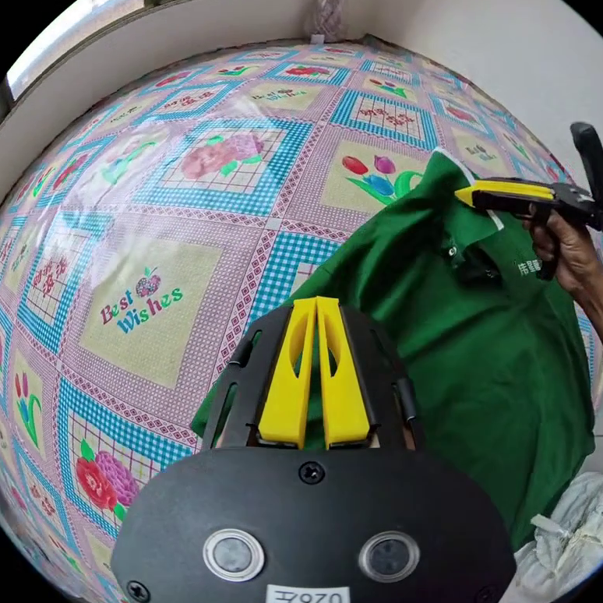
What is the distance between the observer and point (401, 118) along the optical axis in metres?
0.359

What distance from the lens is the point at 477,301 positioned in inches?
8.55

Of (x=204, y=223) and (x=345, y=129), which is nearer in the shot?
(x=204, y=223)

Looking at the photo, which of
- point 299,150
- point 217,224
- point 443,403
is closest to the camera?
point 443,403

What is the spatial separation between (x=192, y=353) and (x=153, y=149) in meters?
0.403

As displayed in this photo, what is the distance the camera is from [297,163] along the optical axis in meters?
0.290

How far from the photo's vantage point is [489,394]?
7.30 inches

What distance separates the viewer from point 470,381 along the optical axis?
191mm

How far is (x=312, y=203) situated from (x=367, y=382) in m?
0.247

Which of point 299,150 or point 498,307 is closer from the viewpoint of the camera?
point 498,307

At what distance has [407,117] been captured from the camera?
36.4 cm

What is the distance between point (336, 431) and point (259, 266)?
202 millimetres

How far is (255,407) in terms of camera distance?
0.068m

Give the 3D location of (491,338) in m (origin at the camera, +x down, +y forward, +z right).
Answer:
(0.046, 0.205, 0.236)

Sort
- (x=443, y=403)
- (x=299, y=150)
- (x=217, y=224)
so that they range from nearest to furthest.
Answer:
(x=443, y=403) → (x=217, y=224) → (x=299, y=150)

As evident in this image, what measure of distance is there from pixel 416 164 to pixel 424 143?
0.332 ft

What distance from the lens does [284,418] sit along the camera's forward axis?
65 millimetres

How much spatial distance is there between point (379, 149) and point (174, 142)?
1.241 ft

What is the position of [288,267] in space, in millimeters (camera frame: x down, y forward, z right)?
(-37, 238, -14)

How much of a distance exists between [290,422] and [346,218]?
0.249 metres

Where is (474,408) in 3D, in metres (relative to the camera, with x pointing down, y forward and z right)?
(0.124, 0.182, 0.197)

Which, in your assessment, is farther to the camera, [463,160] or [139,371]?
[463,160]

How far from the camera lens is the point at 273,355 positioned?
3.40 inches
